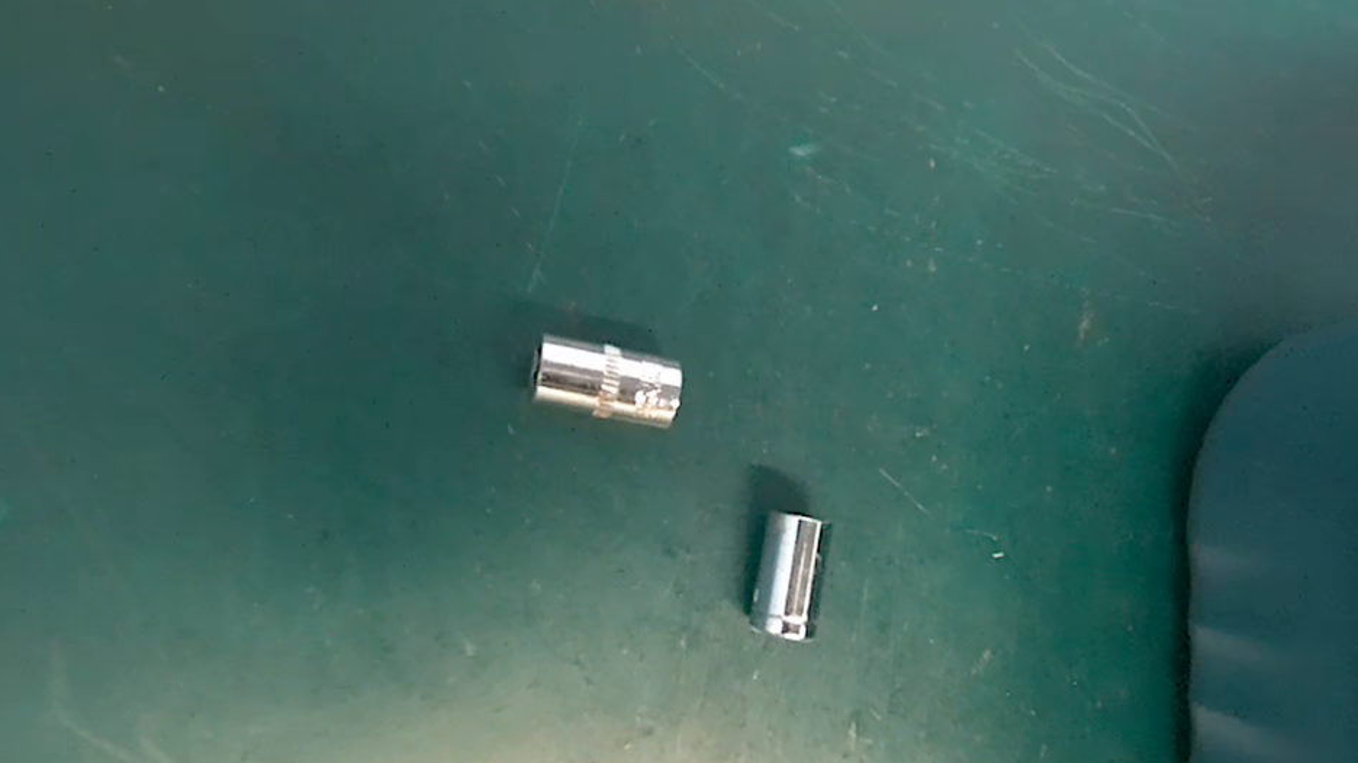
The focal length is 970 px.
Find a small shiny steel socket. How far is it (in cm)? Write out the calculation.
Location: (595, 379)
Endpoints: (534, 365), (681, 397)
Span in pixels = √((681 - 534)² + (397 - 365)²) = 150 px
Physical span ≈ 2.6 cm
Depth = focal length · physical span / span in pixels = 970 · 2.6 / 150 = 16.8 cm
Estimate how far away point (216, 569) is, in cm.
15.5
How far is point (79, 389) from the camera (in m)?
0.15
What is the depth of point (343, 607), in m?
0.16
